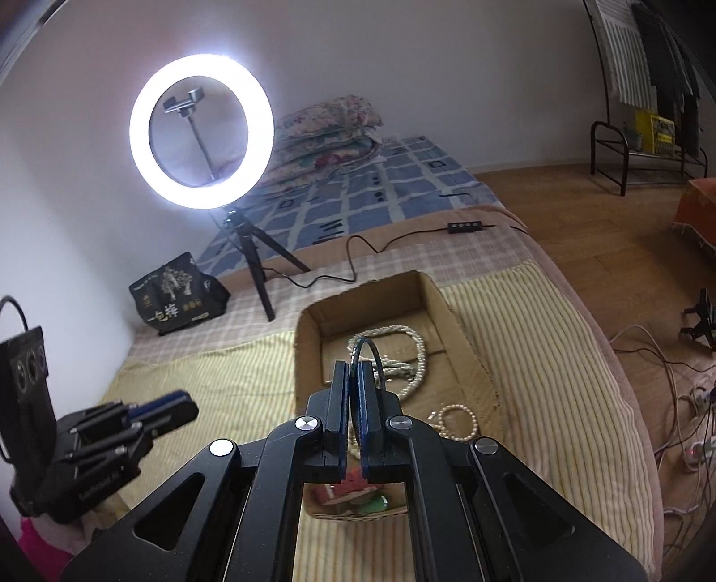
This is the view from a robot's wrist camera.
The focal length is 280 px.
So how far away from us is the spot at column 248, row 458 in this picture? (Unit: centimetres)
approximately 6.6 centimetres
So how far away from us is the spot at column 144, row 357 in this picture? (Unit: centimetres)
approximately 51.8 centimetres
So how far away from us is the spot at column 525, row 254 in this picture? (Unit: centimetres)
approximately 38.2 centimetres
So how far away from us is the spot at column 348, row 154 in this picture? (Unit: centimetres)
approximately 103.2 centimetres
